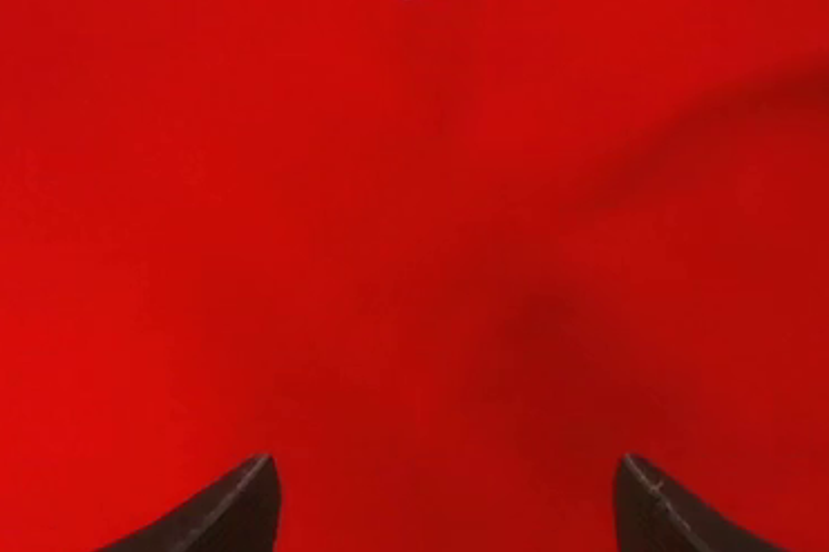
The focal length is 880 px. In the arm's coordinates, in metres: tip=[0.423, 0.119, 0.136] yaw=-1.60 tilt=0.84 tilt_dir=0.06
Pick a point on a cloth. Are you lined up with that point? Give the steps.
Cloth: pixel (602, 195)
Where the gripper would land, going straight down: (488, 409)
Offset right in the image ≈ 0.034 m
Offset up in the image ≈ 0.065 m
Image right, in the arm's axes = (cos(yaw), sin(yaw)) = (cos(-1.60), sin(-1.60)) = (-0.029, -1.000)
Image up, in the arm's axes = (-sin(yaw), cos(yaw)) = (1.000, -0.029)
Move = offset right * image right + offset up * image up = 0.034 * (-0.029, -1.000) + 0.065 * (1.000, -0.029) = (0.064, -0.036) m
New position = tip + move = (0.423, 0.119) + (0.064, -0.036) = (0.487, 0.083) m
Distance to move = sqrt(0.064^2 + (-0.036)^2) = 0.073 m
Lined up (within 0.02 m)? 0.073 >= 0.02, so no
